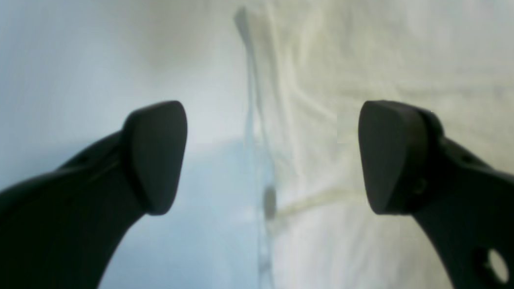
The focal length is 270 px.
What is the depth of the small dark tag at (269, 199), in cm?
16.7
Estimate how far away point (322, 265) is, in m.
0.16
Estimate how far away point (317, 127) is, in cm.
17.1
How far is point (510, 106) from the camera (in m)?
0.17
